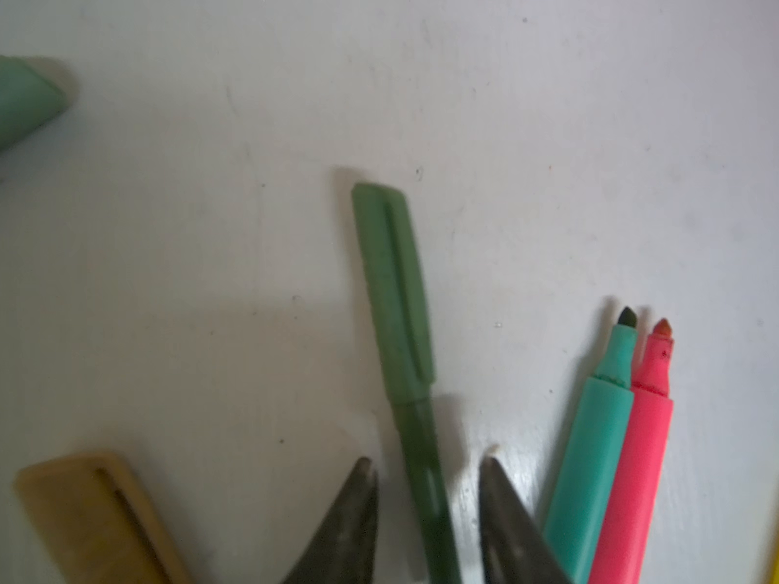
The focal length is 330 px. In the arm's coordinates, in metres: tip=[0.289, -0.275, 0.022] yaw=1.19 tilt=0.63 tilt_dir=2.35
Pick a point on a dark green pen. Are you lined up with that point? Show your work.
Dark green pen: pixel (421, 470)
Spot straight below the gripper: (428, 473)
Error right in the image: about -0.001 m
Error up in the image: about 0.001 m
Image right, in the arm's axes = (cos(yaw), sin(yaw)) = (cos(1.19), sin(1.19)) = (0.372, 0.928)
Image up, in the arm's axes = (-sin(yaw), cos(yaw)) = (-0.928, 0.372)
Move = error right * image right + error up * image up = -0.001 * (0.372, 0.928) + 0.001 * (-0.928, 0.372) = (-0.001, -0.001) m
New position = tip + move = (0.289, -0.275) + (-0.001, -0.001) = (0.288, -0.276) m
Length of the move = sqrt((-0.001)^2 + (-0.001)^2) = 0.001 m
Lined up (within 0.02 m)? 0.001 < 0.02, so yes
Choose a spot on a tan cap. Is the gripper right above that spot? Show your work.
Tan cap: pixel (93, 510)
Spot straight below the gripper: (428, 473)
Error right in the image: about -0.080 m
Error up in the image: about 0.000 m
Image right, in the arm's axes = (cos(yaw), sin(yaw)) = (cos(1.19), sin(1.19)) = (0.372, 0.928)
Image up, in the arm's axes = (-sin(yaw), cos(yaw)) = (-0.928, 0.372)
Move = error right * image right + error up * image up = -0.080 * (0.372, 0.928) + 0.000 * (-0.928, 0.372) = (-0.030, -0.074) m
New position = tip + move = (0.289, -0.275) + (-0.030, -0.074) = (0.259, -0.349) m
Length of the move = sqrt((-0.030)^2 + (-0.074)^2) = 0.080 m
Lined up (within 0.02 m)? 0.080 >= 0.02, so no
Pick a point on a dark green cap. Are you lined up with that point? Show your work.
Dark green cap: pixel (394, 287)
Spot straight below the gripper: (428, 473)
Error right in the image: about -0.011 m
Error up in the image: about 0.051 m
Image right, in the arm's axes = (cos(yaw), sin(yaw)) = (cos(1.19), sin(1.19)) = (0.372, 0.928)
Image up, in the arm's axes = (-sin(yaw), cos(yaw)) = (-0.928, 0.372)
Move = error right * image right + error up * image up = -0.011 * (0.372, 0.928) + 0.051 * (-0.928, 0.372) = (-0.051, 0.009) m
New position = tip + move = (0.289, -0.275) + (-0.051, 0.009) = (0.238, -0.266) m
Length of the move = sqrt((-0.051)^2 + 0.009^2) = 0.052 m
Lined up (within 0.02 m)? 0.052 >= 0.02, so no
